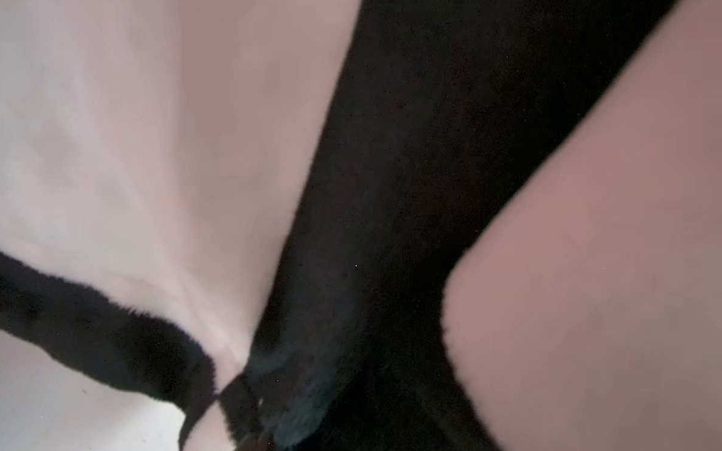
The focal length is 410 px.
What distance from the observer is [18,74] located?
0.127 meters

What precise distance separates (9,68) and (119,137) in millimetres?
36

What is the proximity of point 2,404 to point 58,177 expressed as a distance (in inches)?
8.02

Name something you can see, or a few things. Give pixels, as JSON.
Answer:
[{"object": "pillowcase", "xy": [429, 182]}]

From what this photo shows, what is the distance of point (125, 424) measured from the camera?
0.228 m

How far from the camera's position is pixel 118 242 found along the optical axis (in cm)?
15.0

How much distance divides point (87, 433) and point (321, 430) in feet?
0.630

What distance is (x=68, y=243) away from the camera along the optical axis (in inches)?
6.27

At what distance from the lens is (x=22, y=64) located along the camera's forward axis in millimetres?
124

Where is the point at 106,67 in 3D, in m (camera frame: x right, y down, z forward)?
(-0.065, -0.038, 0.112)

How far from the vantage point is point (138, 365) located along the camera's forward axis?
6.49 inches

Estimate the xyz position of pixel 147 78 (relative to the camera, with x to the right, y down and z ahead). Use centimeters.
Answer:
(-5.3, -3.4, 10.8)

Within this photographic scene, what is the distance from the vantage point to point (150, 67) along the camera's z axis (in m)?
0.106

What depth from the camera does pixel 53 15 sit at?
112mm
